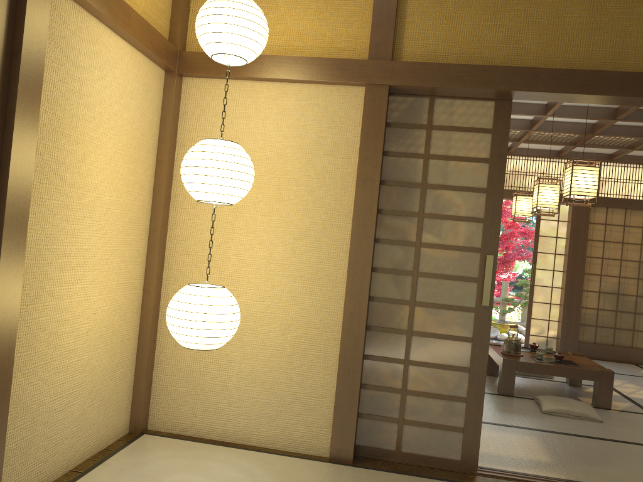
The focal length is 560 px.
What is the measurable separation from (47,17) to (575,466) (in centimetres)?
382

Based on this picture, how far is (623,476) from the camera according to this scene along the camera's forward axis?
3.45 meters

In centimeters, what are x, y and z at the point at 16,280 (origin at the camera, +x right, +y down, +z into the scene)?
(-121, 16, 222)

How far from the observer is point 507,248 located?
11854 mm

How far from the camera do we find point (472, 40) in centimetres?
325

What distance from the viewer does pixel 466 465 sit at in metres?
3.32

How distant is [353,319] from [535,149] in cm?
607

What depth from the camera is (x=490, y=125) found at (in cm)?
335

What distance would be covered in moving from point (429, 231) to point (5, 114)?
2.30 meters

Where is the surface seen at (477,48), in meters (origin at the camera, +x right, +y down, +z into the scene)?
(0.91, -1.12, 3.25)

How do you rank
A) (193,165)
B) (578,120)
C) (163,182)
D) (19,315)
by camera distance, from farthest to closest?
(578,120)
(163,182)
(193,165)
(19,315)

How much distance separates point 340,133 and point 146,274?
1.46m

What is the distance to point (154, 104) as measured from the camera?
3.34 metres

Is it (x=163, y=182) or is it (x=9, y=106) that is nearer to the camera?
(x=9, y=106)

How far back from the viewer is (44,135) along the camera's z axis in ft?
7.80

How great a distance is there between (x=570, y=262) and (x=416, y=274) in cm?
564

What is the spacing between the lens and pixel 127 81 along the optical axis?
300 cm

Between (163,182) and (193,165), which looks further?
(163,182)

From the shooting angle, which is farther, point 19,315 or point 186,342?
point 186,342

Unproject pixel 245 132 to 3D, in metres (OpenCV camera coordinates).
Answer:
(-0.47, -0.67, 3.45)

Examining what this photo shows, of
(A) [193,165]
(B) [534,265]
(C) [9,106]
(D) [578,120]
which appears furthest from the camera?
(B) [534,265]

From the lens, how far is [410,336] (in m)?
3.39

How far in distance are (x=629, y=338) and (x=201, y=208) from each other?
7.13 metres
